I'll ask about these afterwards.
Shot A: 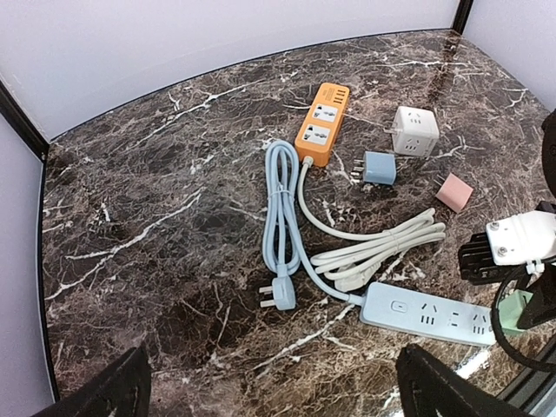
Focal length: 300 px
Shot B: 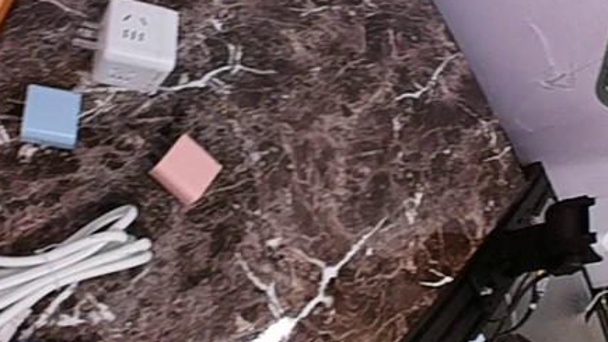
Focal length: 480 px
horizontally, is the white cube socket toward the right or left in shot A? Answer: right
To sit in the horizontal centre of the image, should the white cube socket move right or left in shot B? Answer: right
